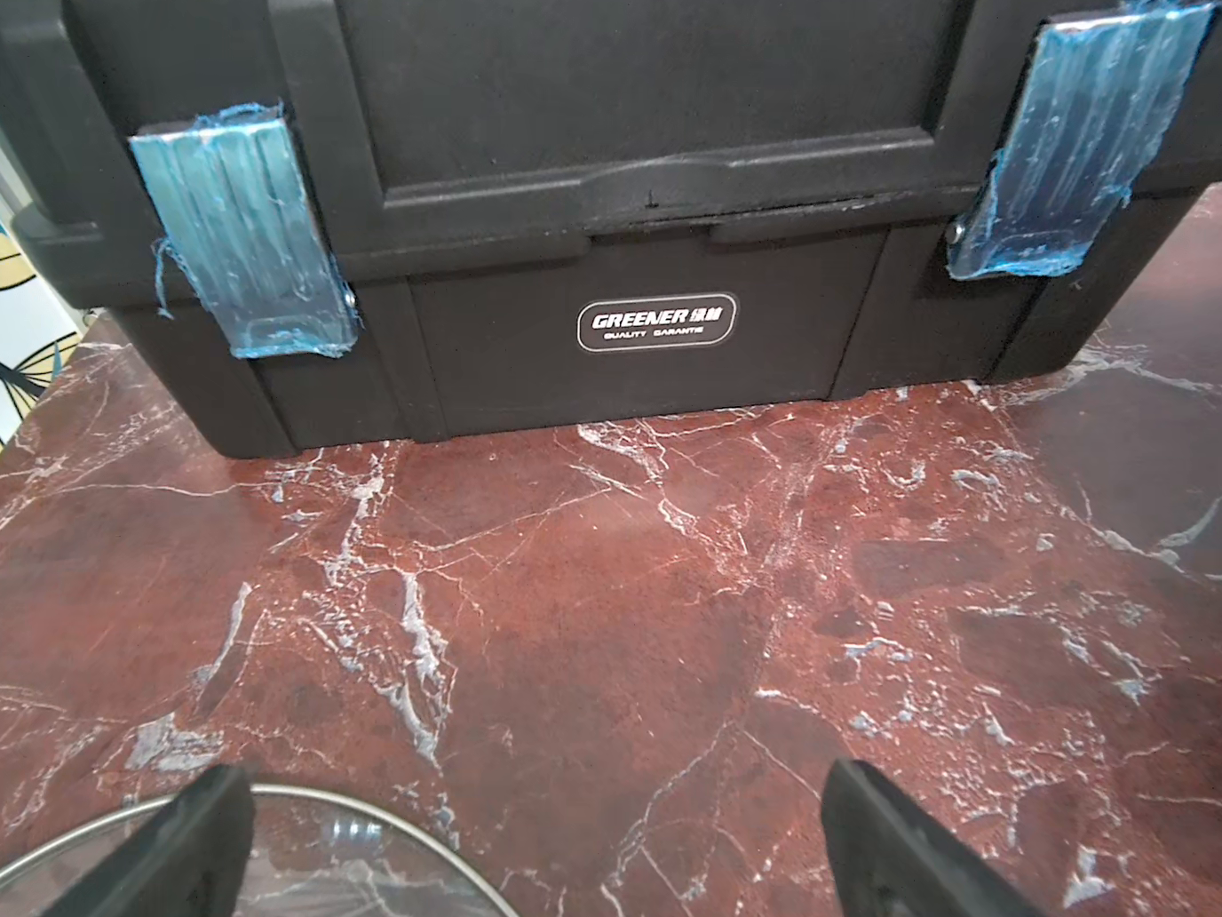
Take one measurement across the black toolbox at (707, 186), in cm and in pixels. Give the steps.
Actual span ≈ 37.2 cm
Opposite edges: (30, 186), (1203, 186)
Span in pixels = 1203 - 30 = 1173 px
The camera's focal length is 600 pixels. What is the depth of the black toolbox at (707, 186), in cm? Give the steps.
Depth = focal length × actual span / span in pixels = 600 × 37.2 / 1173 = 19.0 cm
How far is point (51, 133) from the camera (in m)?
0.166
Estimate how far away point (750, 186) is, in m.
0.185
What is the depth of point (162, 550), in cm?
24.6
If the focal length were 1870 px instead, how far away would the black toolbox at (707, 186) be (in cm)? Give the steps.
Depth = focal length × actual span / span in pixels = 1870 × 37.2 / 1173 = 59.3 cm
